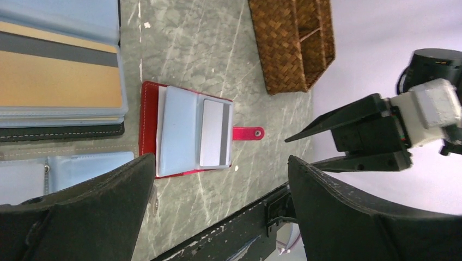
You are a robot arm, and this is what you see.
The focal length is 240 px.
Prompt: Along the gripper's pointing direction, how far is the fingertip plane from the red card holder near (244, 133)? Measure in cm.
Response: About 15.1 cm.

Prompt: Looking at the image, is the red card holder near (244, 133) situated on the gripper's left or right?
Response: Right.

